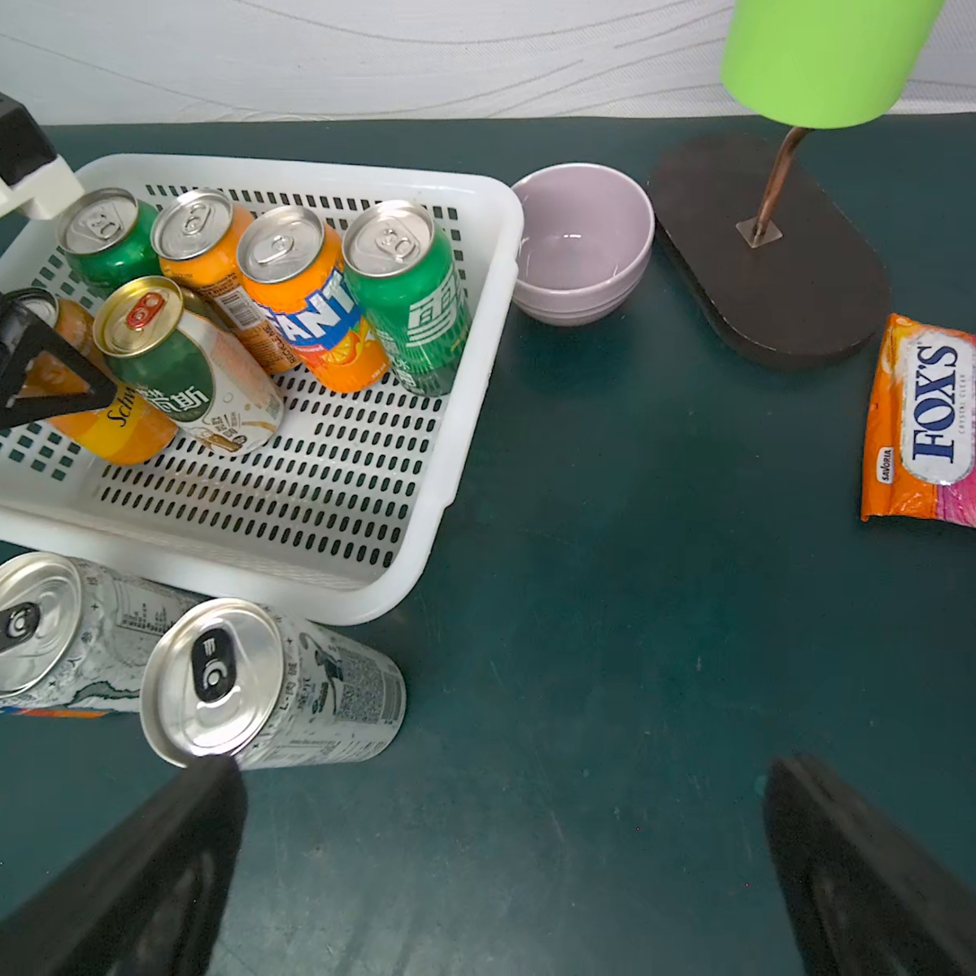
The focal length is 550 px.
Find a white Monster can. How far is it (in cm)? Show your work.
Location: (262, 689)
Edges: (269, 767), (277, 613)
Span in pixels = √((277 − 269)² + (767 − 613)²) = 154 px
Real span ≈ 5.6 cm
Distance from the camera = focal length × real span / span in pixels = 550 × 5.6 / 154 = 20.0 cm
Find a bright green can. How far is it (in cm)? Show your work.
Location: (398, 252)
Edges: (370, 321), (456, 275)
Span in pixels = √((456 − 370)² + (321 − 275)²) = 98 px
Real span ≈ 5.8 cm
Distance from the camera = focal length × real span / span in pixels = 550 × 5.8 / 98 = 32.6 cm
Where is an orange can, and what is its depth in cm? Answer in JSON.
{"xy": [289, 249], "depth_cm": 32.4}
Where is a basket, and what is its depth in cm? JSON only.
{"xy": [300, 526], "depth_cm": 38.0}
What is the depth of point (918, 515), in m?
0.322
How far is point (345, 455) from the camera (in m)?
0.406
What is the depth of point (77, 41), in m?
0.566
